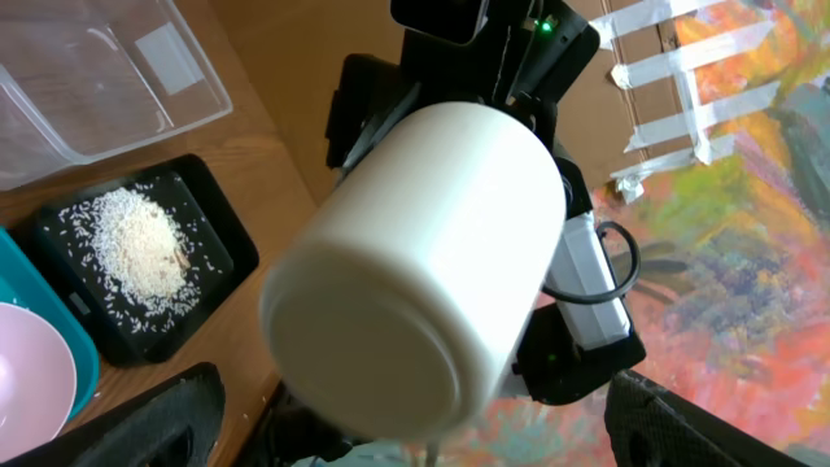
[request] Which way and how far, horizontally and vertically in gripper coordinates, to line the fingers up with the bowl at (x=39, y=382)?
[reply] 29.8 centimetres left / 17.7 centimetres down
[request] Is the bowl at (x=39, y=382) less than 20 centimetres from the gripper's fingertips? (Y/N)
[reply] N
